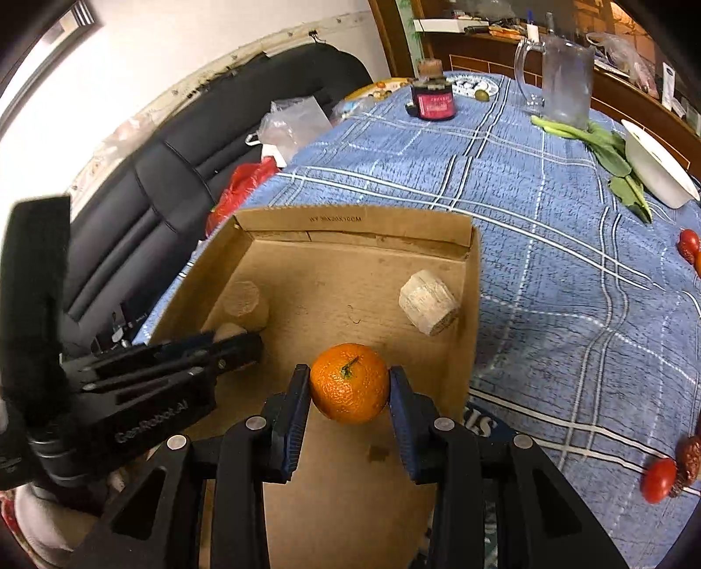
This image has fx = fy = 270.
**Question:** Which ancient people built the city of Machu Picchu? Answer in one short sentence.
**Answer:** Machu Picchu was built by the Inca.

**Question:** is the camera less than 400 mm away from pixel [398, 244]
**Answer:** Yes

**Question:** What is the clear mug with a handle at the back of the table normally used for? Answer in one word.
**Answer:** Drinking

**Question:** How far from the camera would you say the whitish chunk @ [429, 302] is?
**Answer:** 138 mm

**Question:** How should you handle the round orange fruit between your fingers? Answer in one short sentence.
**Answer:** Grip it gently so the peel doesn't get bruised or split.

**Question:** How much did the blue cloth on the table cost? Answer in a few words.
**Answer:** Can't tell from the photo.

